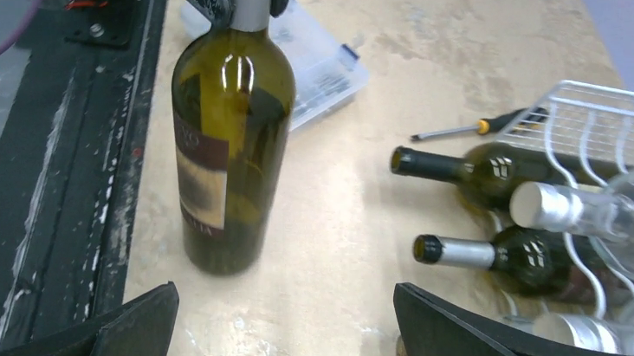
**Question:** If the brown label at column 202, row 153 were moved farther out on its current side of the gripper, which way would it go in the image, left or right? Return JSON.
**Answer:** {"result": "left"}

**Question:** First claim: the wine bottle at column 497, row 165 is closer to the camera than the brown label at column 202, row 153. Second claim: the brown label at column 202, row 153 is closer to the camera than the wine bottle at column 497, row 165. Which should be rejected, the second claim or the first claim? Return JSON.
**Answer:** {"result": "the first claim"}

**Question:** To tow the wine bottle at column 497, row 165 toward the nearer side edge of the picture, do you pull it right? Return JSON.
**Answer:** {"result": "yes"}

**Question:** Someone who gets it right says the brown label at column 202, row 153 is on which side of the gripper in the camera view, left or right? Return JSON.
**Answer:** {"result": "left"}

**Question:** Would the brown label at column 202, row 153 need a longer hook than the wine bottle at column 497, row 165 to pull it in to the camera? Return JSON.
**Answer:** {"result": "no"}

